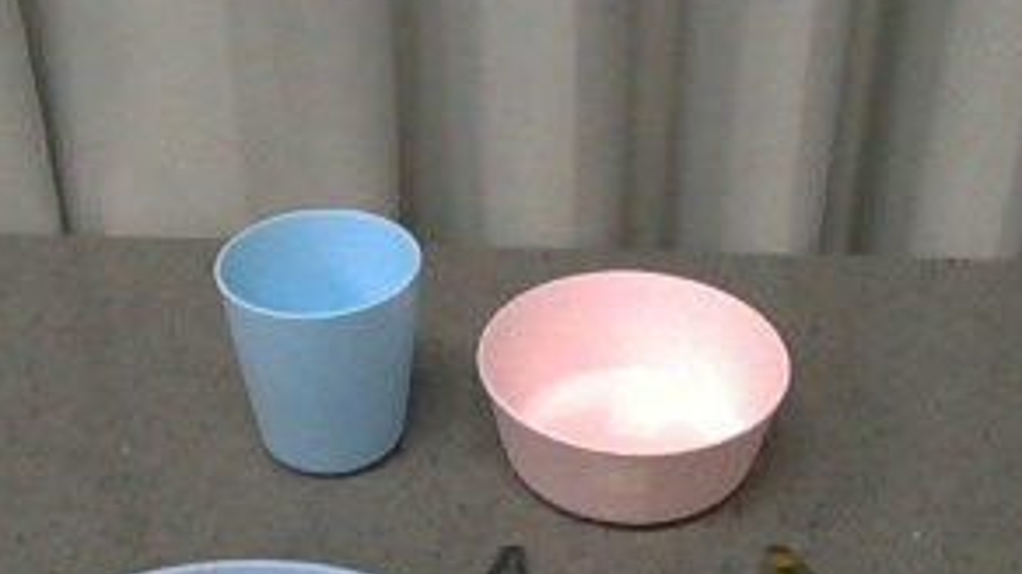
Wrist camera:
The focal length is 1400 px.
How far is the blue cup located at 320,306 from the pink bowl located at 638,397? ~139 millimetres
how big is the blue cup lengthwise ~107 millimetres
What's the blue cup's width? ~65 millimetres
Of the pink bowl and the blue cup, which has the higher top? the blue cup
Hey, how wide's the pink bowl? ~114 millimetres
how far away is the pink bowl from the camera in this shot ~589 millimetres
